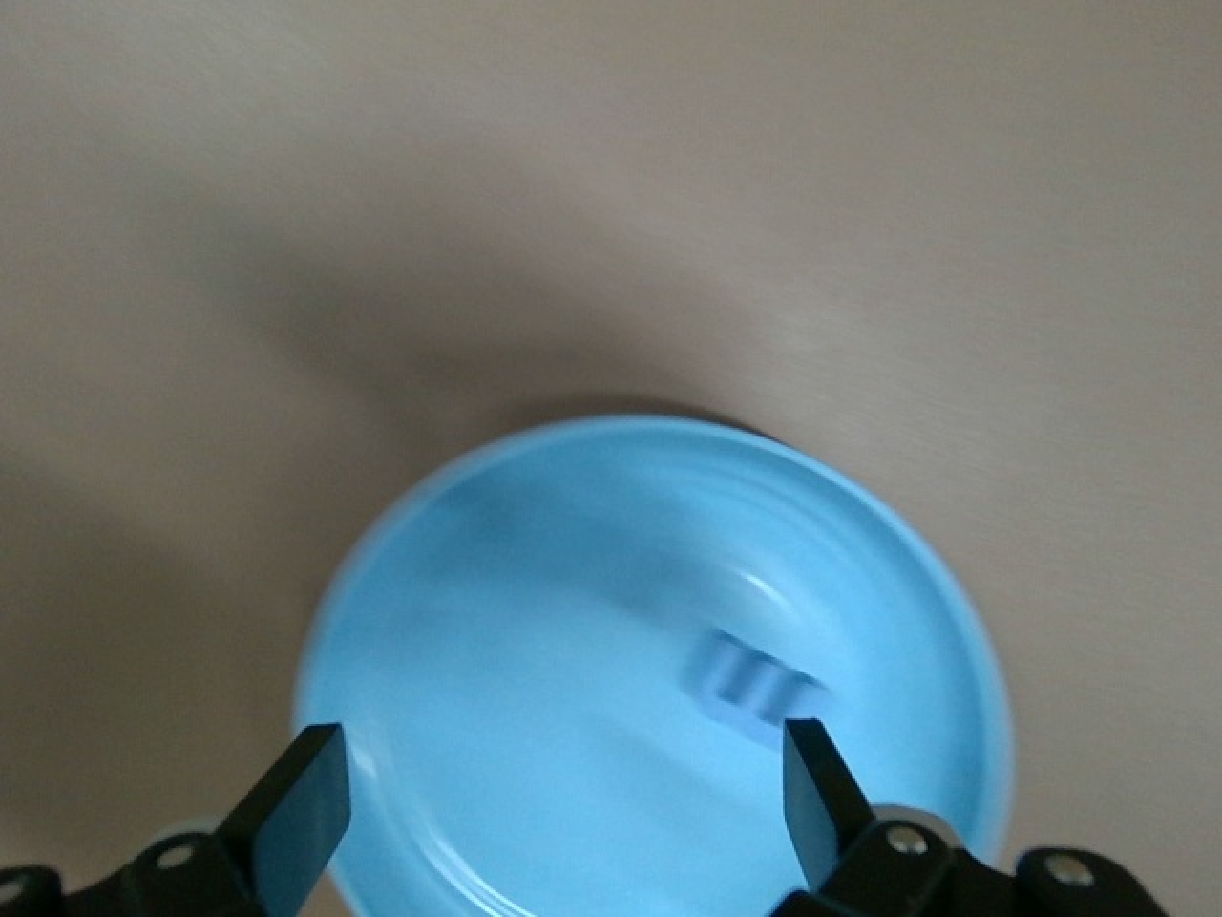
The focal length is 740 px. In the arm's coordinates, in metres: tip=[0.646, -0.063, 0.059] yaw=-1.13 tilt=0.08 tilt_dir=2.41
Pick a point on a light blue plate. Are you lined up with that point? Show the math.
Light blue plate: at (566, 648)
Going straight down, the gripper lands at: (592, 629)
Offset right in the picture ≈ -0.008 m
Offset up in the picture ≈ -0.006 m
Picture right, in the arm's axes = (cos(yaw), sin(yaw)) = (cos(-1.13), sin(-1.13)) = (0.427, -0.904)
Picture up, in the arm's axes = (-sin(yaw), cos(yaw)) = (0.904, 0.427)
Move = offset right · picture right + offset up · picture up = -0.008 · (0.427, -0.904) + (-0.006) · (0.904, 0.427) = (-0.009, 0.005) m
Target = tip + move = (0.646, -0.063) + (-0.009, 0.005) = (0.637, -0.058) m
Distance to move = √((-0.009)² + 0.005²) = 0.010 m
Lined up (within 0.02 m)? 0.010 < 0.02, so yes
